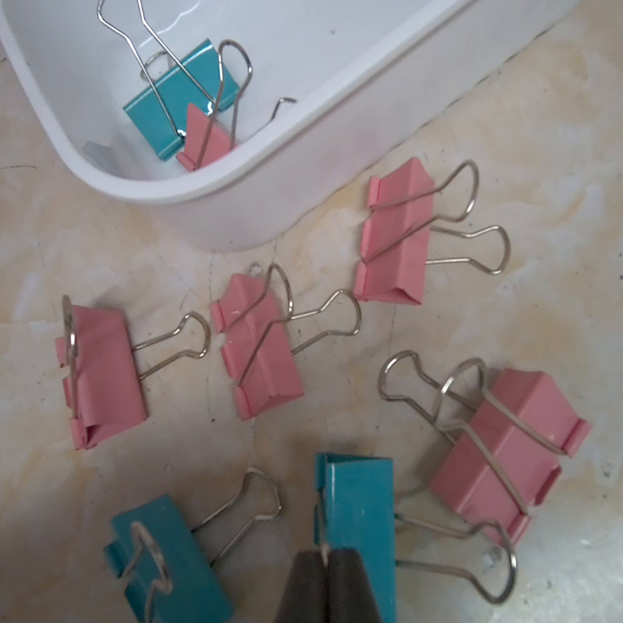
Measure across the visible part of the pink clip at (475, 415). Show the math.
True size ≈ 4.7 cm
Edge pixels: (430, 486), (505, 370)
Apparent size = √((505 − 430)² + (486 − 370)²) = 138 px
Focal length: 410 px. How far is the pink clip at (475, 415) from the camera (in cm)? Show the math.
Distance from the camera = focal length × true size / apparent size = 410 × 4.7 / 138 = 14.0 cm
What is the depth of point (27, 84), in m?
0.15
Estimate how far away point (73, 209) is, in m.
0.21
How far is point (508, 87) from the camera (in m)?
0.18
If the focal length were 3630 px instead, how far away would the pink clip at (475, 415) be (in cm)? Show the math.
Distance from the camera = focal length × true size / apparent size = 3630 × 4.7 / 138 = 123.6 cm
